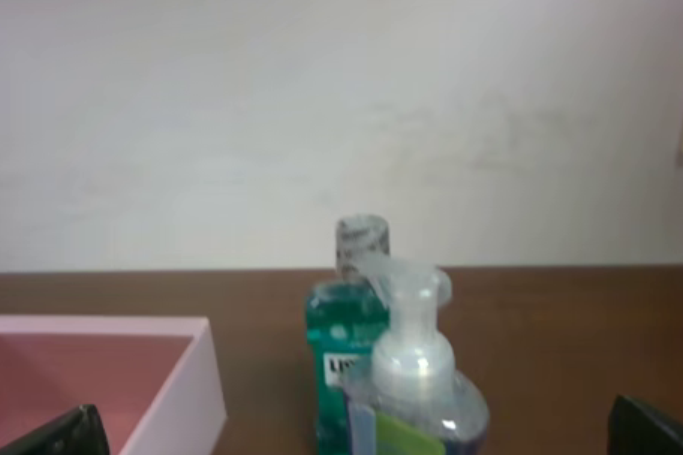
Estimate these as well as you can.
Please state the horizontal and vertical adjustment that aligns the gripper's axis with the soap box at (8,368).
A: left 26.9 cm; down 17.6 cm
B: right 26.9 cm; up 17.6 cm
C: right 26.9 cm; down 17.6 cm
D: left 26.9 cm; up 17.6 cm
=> A
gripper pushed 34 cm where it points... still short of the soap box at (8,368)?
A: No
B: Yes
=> A
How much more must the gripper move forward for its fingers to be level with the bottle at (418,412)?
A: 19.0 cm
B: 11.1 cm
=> B
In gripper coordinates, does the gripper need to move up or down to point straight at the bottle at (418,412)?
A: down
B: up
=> A
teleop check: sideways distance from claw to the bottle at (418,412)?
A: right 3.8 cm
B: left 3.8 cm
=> A
